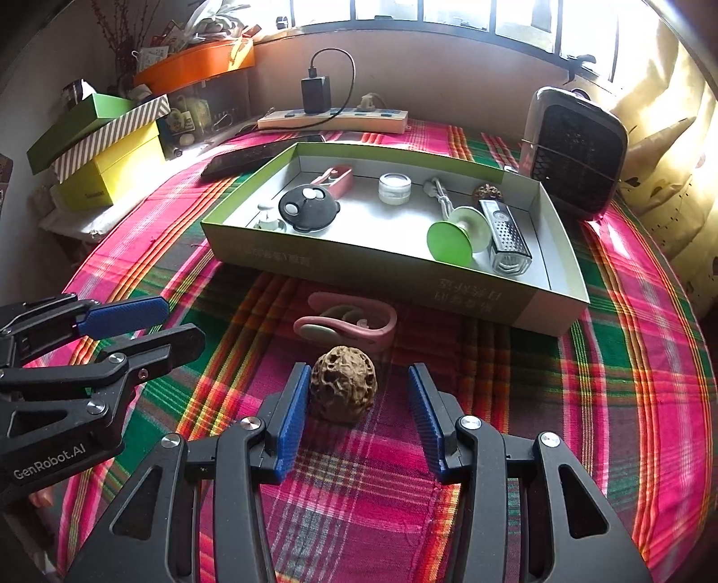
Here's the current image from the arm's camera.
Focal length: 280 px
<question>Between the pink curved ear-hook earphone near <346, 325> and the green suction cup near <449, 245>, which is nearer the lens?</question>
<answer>pink curved ear-hook earphone</answer>
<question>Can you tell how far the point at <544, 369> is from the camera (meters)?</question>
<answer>0.126</answer>
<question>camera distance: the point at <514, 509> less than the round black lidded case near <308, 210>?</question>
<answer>yes</answer>
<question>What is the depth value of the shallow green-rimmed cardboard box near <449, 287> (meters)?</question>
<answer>0.136</answer>
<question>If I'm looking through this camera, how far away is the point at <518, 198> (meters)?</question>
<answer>0.215</answer>
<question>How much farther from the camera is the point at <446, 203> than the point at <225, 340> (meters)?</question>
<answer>0.060</answer>
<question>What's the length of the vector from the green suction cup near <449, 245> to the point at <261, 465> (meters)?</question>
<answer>0.149</answer>
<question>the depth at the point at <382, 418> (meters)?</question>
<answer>0.117</answer>
